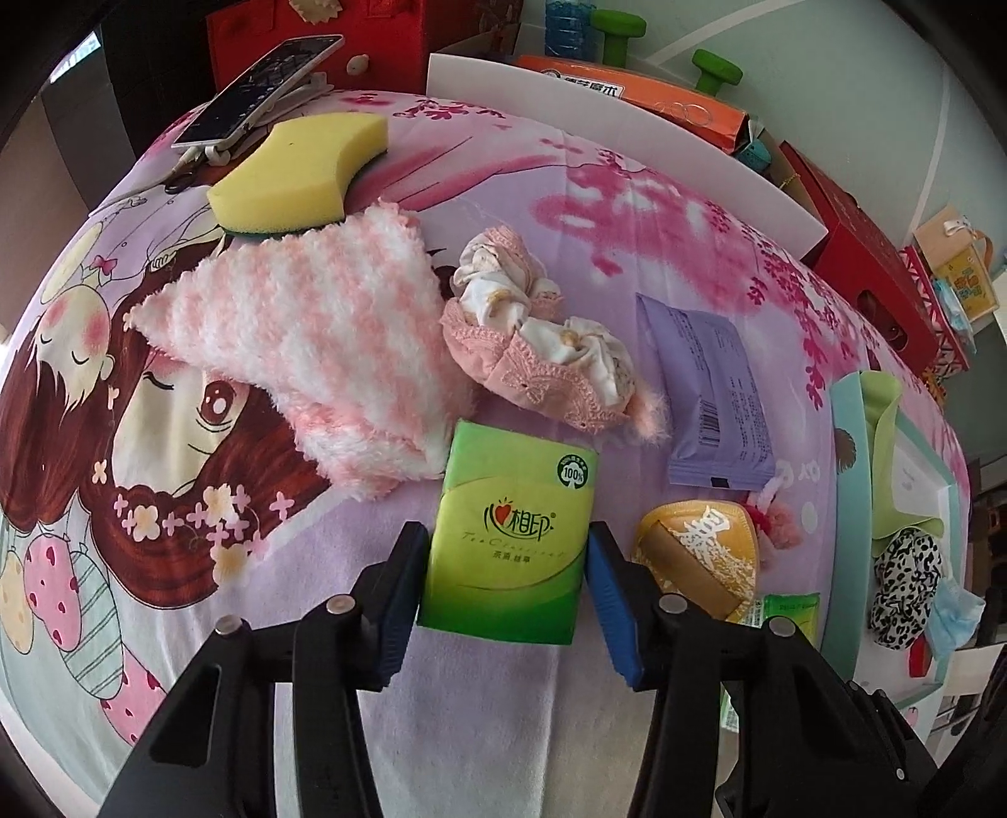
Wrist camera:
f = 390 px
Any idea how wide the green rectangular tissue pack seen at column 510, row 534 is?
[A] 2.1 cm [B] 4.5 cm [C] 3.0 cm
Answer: [B]
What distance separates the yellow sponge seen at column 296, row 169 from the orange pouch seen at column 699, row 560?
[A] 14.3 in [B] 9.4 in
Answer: [B]
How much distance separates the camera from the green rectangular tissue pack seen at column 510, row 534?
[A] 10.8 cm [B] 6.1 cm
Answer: [A]
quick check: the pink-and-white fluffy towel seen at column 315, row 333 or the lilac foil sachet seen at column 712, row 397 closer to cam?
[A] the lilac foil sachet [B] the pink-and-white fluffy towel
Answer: [B]
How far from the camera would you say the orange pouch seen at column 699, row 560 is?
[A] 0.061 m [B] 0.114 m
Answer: [B]
